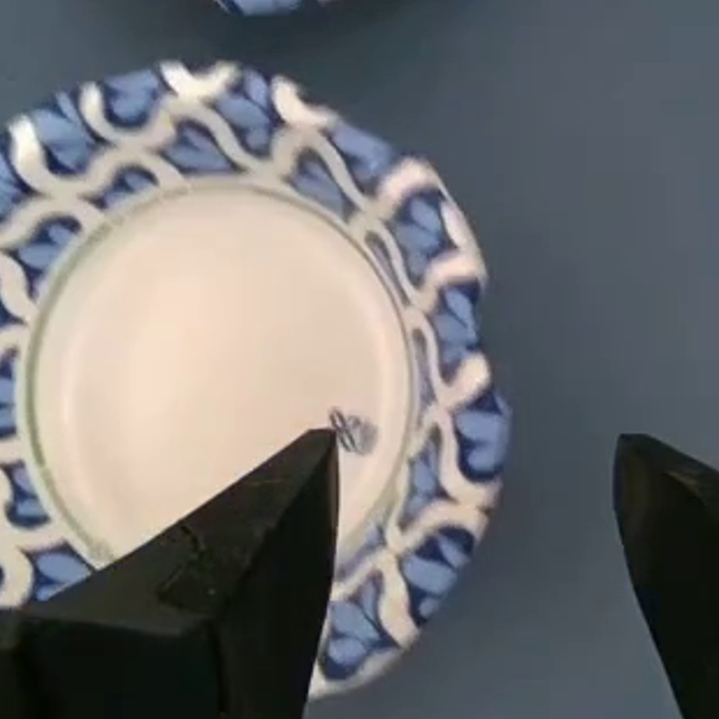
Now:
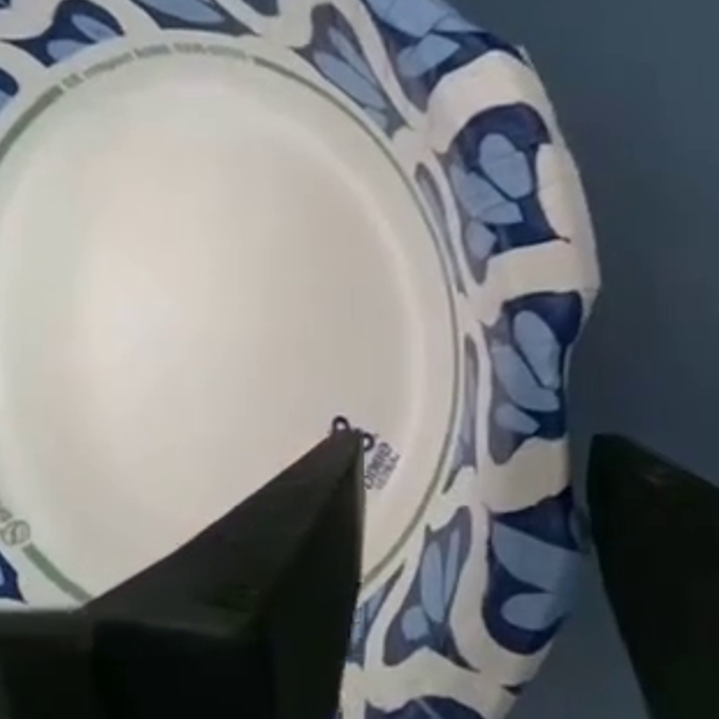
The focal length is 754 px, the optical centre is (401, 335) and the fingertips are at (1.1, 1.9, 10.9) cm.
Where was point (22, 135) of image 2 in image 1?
[81, 261]
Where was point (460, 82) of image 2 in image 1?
[392, 177]
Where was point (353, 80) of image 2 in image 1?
[322, 191]
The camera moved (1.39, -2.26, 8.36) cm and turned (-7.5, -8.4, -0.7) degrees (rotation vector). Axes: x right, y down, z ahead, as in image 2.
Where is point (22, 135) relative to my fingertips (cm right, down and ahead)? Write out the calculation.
Match in image 1: (81, 261)
Lens distortion: small
With the camera's turn undone = (81, 261) rotated by (7.5, 8.4, 0.7) degrees = (201, 162)
Shift in x = 201 − 22 = 179 px
Pixels from centre = 201 − 401 = -200 px
Depth = (focal length × move right − pixels from centre × move ahead) / shift = (754 × 1.39 − (-200) × 8.36) / 179 = (1048.06 − (-1672)) / 179 = 2720.06 / 179 = 15.2 cm
Right of the camera = (x − centre x) × depth / focal length = (22 − 401) × 15.2 / 754 = -7.6 cm
Down from the camera = (y − centre y) × depth / focal length = (135 − 335) × 15.2 / 754 = -4.0 cm
Offset = (right, down, depth) − fingertips = (-7.6, -4.0, 15.2) − (1.1, 1.9, 10.9) = (-8.7, -5.9, 4.3) cm
Is that point where the fingertips would close? no
